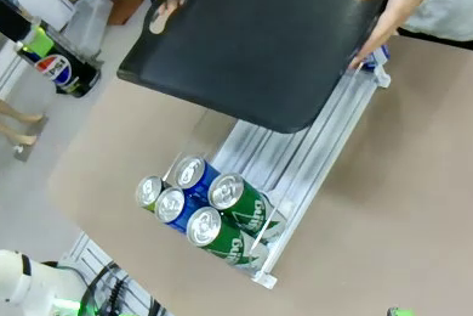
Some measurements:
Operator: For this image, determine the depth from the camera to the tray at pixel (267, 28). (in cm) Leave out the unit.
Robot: 59.0
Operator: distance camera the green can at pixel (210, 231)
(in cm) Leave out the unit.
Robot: 54.0
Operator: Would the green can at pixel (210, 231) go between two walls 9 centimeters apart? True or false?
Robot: True.
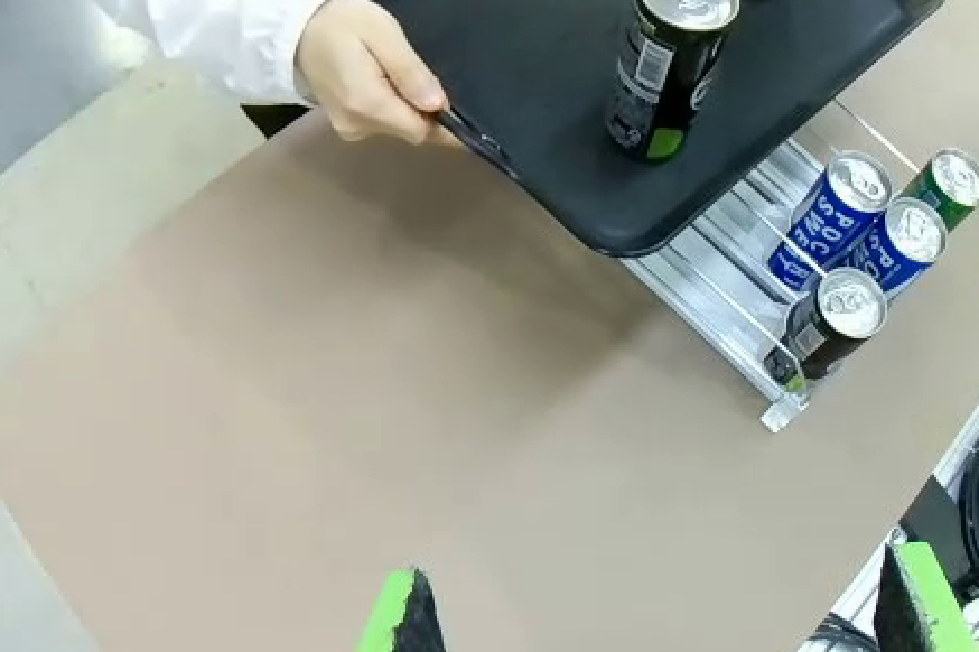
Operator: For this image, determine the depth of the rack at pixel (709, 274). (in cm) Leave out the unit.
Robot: 65.7
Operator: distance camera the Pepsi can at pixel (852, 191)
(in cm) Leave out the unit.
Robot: 54.6
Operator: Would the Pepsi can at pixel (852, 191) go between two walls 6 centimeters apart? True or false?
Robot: True.
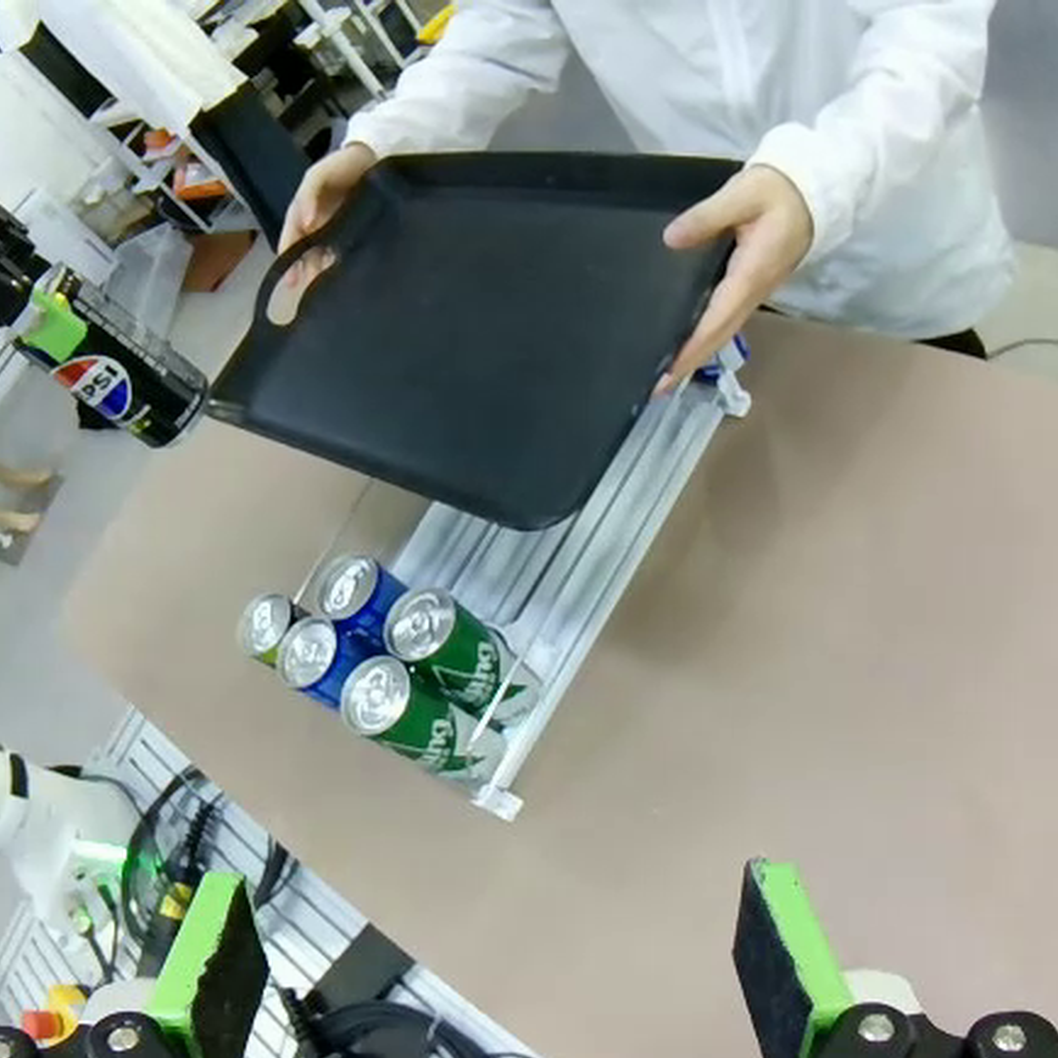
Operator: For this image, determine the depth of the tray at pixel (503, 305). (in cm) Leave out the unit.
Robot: 59.3
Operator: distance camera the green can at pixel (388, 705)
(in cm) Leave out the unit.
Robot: 54.0
